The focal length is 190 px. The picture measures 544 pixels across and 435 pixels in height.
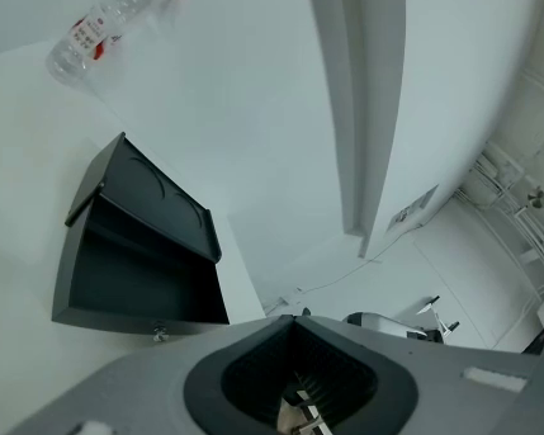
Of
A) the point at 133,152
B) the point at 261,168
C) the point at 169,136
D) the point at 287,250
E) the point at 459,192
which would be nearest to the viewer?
the point at 133,152

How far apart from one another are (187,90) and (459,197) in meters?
2.946

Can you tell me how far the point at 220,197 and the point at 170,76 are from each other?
43.1 cm

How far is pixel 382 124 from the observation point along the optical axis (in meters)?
0.595

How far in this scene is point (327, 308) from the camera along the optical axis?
6.309 feet

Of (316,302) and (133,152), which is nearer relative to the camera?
(133,152)

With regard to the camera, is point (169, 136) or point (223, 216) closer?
point (169, 136)

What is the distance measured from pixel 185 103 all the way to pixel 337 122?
1.674 feet

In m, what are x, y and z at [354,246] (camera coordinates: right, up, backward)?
(0.803, -0.284, -1.750)

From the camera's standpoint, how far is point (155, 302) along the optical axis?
0.255 m

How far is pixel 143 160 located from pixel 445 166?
162.1 centimetres

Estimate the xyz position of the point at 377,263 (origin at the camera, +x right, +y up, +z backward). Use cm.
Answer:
(119.1, -51.8, -194.6)

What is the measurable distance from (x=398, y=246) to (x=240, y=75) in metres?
2.284

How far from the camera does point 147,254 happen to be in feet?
0.908

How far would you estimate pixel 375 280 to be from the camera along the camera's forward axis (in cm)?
188.9

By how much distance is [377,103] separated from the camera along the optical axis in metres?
0.550

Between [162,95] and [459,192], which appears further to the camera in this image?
[459,192]

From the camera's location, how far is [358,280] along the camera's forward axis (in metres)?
1.937

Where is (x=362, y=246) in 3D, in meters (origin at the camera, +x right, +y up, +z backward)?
(0.885, -0.286, -1.746)

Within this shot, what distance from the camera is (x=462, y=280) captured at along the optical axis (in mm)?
1569

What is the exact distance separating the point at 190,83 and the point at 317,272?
6.352 feet

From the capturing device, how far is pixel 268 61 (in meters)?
0.415

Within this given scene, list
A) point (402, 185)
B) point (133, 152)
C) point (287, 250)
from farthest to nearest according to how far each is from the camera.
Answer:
point (287, 250), point (402, 185), point (133, 152)
